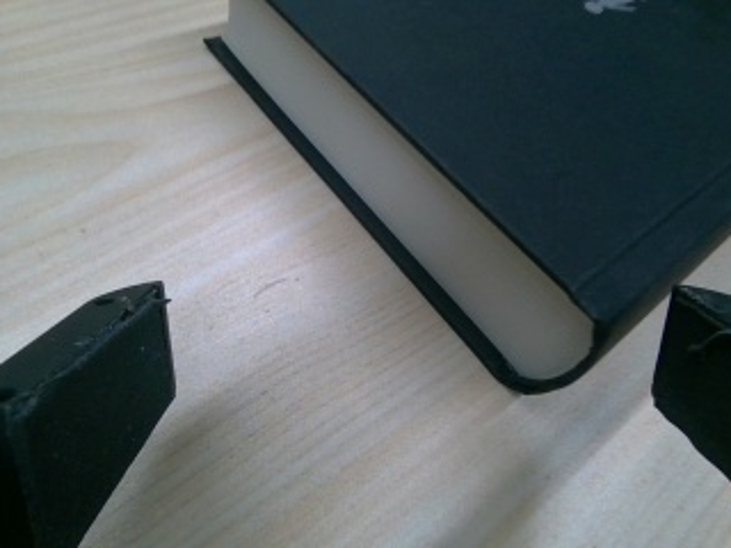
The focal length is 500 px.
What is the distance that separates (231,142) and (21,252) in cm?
6.2

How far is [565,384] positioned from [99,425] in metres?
0.095

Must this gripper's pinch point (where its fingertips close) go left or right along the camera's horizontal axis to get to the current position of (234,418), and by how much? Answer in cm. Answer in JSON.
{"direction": "left", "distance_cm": 3.8}

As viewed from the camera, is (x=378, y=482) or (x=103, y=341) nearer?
(x=103, y=341)

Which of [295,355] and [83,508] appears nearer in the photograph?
[83,508]

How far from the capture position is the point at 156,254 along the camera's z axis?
124 mm

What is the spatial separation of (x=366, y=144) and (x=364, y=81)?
19mm

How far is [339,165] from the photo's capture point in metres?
0.144

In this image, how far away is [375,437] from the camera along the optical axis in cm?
10.8

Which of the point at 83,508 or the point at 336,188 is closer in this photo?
the point at 83,508

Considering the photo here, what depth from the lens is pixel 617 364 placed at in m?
0.127

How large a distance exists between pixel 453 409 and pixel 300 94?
9.8 centimetres

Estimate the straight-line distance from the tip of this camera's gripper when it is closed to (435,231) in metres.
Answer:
0.022

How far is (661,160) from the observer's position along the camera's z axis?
0.103 meters

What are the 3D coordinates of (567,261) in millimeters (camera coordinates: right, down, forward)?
(36, -2, 89)

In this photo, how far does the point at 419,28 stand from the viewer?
0.131 m

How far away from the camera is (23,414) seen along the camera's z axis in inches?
2.11

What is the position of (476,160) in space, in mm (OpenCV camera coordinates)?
(23, -23, 102)

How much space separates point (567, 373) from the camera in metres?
0.109

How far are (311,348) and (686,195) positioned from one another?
0.281 ft

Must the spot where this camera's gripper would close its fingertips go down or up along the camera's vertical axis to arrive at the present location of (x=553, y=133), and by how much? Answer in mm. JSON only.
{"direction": "up", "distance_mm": 38}

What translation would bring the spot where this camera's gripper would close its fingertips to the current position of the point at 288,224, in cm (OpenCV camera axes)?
(-3.1, -2.1, 2.1)

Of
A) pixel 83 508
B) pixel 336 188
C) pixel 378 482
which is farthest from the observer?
pixel 336 188

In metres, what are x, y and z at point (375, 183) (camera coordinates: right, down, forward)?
(0.003, -0.024, 0.134)

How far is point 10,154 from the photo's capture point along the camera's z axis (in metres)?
0.132

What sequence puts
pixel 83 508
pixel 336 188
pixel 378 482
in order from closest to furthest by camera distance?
1. pixel 83 508
2. pixel 378 482
3. pixel 336 188

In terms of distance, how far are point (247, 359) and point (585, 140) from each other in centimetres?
8.9
